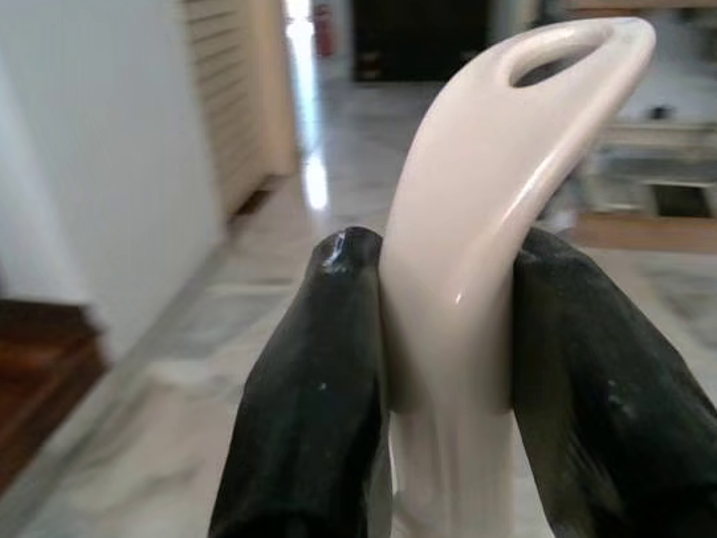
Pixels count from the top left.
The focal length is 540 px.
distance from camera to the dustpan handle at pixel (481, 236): 6.7 centimetres
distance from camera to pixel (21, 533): 90.3 centimetres
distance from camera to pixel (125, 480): 97.0 centimetres
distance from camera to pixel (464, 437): 8.1 centimetres
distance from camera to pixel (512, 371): 7.9 centimetres
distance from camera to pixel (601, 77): 6.7 centimetres
